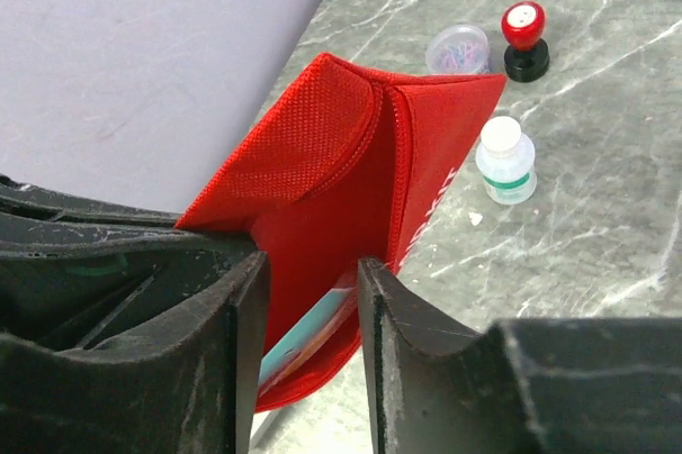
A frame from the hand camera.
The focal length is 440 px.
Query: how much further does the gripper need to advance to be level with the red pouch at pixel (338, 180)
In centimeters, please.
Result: I'd say 1.9 cm.
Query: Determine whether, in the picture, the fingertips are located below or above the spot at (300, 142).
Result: In the picture, the fingertips are below the spot at (300, 142).
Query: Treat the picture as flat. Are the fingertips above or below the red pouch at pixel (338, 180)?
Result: In the picture, the fingertips are below the red pouch at pixel (338, 180).
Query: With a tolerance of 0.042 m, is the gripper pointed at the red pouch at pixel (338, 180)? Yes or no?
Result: Yes
